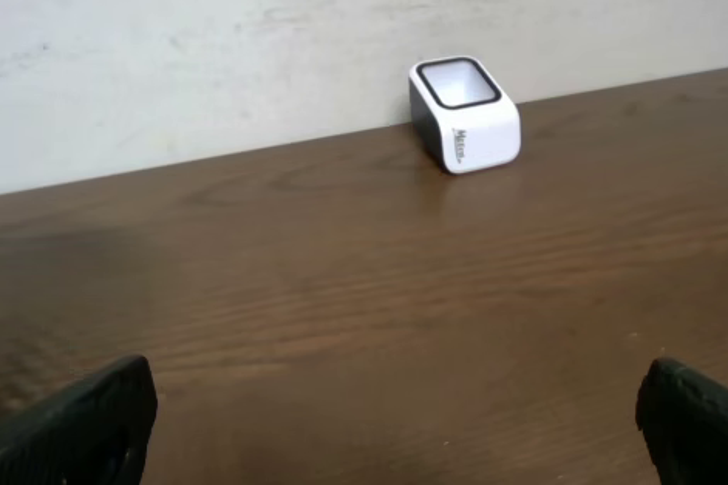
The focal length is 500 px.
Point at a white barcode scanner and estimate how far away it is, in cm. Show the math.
Position in the image: (462, 111)
Opposite edges: (414, 123), (513, 103)
Span in pixels = √((513 − 414)² + (123 − 103)²) = 101 px
Actual span ≈ 10.7 cm
Distance = focal length × actual span ÷ span in pixels = 500 × 10.7 ÷ 101 = 53.0 cm
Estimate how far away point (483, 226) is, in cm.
43.6
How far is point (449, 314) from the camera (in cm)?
34.7
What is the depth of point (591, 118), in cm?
62.4
